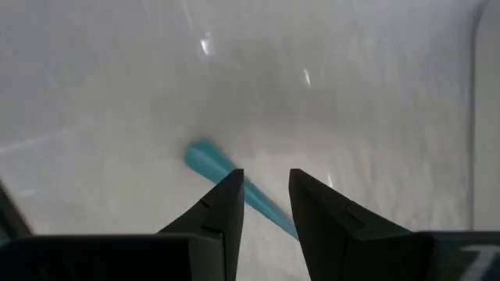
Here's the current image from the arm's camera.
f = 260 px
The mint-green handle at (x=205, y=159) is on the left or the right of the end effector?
For the mint-green handle at (x=205, y=159), it's left.
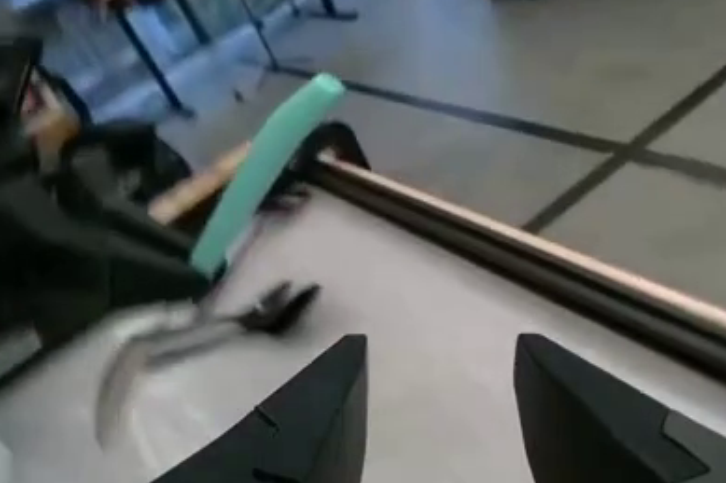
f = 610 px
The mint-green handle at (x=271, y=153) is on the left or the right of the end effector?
For the mint-green handle at (x=271, y=153), it's left.
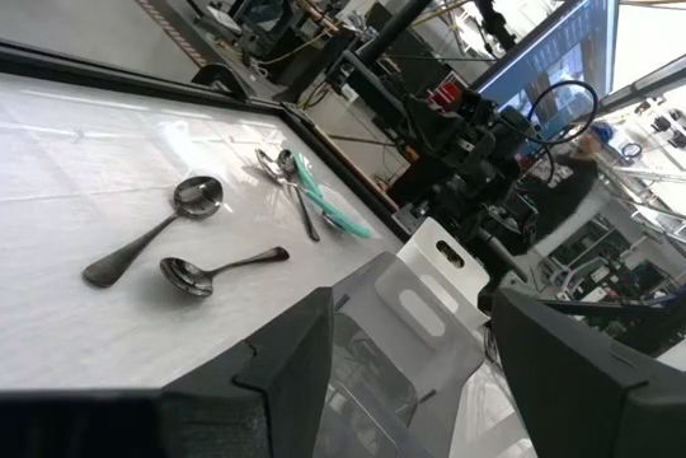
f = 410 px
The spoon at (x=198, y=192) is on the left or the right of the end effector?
For the spoon at (x=198, y=192), it's left.
